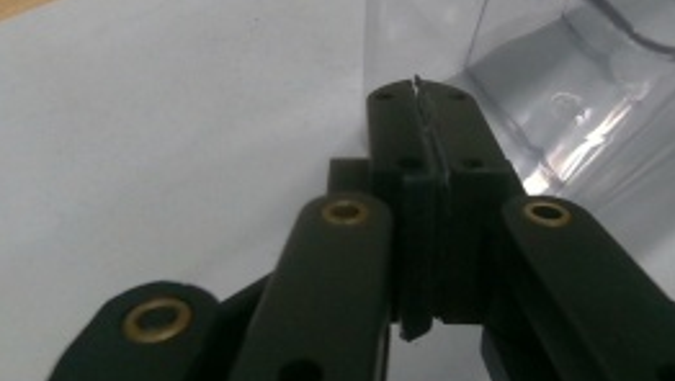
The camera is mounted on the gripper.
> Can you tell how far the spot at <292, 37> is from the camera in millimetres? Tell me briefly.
Somewhere near 182 millimeters.
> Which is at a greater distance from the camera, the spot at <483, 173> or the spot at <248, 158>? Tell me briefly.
I think the spot at <248, 158>.
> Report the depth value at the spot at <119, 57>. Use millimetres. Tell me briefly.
180 millimeters or so.
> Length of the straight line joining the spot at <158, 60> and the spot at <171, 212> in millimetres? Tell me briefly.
Approximately 53 millimeters.
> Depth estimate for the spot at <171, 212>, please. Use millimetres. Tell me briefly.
Somewhere near 159 millimeters.
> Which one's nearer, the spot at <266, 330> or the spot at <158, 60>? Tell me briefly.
Looks like the spot at <266, 330>.
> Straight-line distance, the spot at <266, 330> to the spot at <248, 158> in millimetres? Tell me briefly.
Straight line: 109 millimeters.
